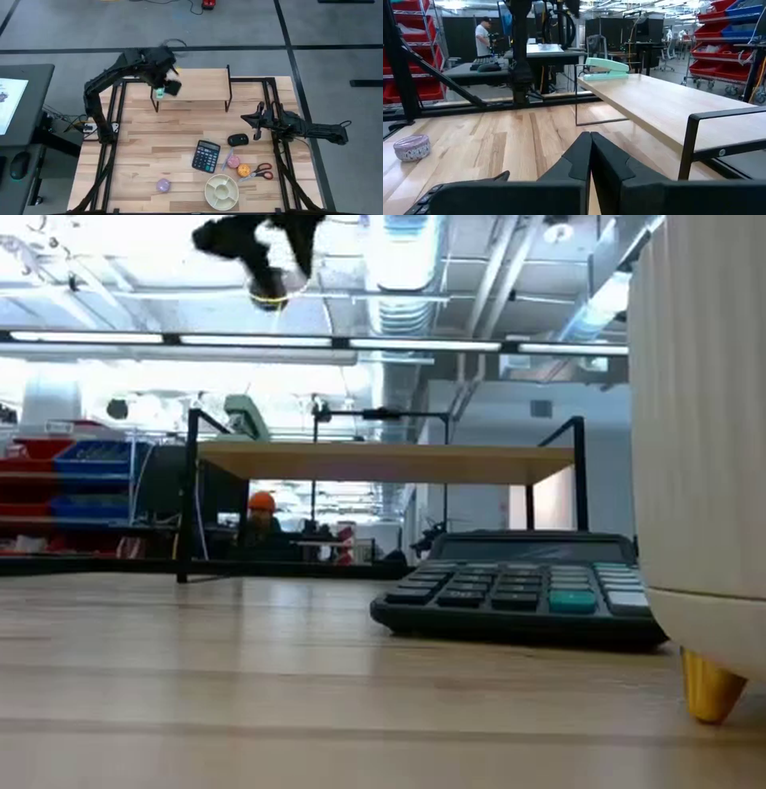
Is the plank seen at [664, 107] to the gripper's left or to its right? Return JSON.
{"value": "right"}
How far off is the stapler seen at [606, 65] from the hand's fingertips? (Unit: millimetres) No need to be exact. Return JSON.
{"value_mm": 434}
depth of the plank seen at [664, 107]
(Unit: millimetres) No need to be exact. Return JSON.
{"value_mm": 296}
